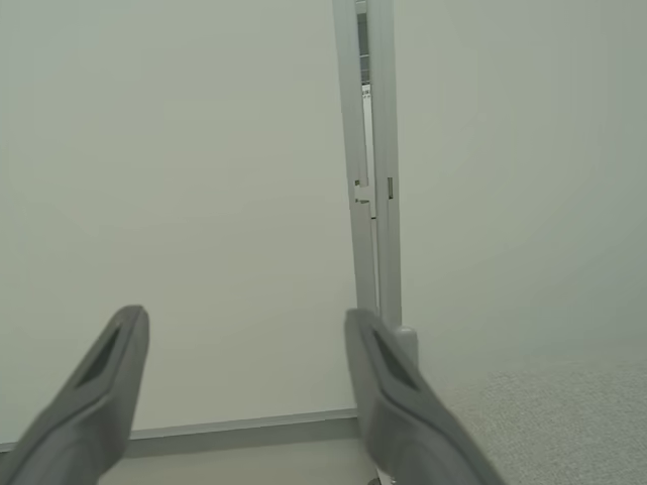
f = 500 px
**I need to know which is nearer the camera, the spot at (229, 349) or the spot at (2, 58).**
the spot at (2, 58)

**Distance of the spot at (195, 439) relative to the spot at (229, 349)?**
239 millimeters

**The spot at (147, 264) closer than 400 millimeters to the lens?**
no

**Which one is more distant from the lens: the spot at (268, 157) or the spot at (195, 439)?**
the spot at (195, 439)

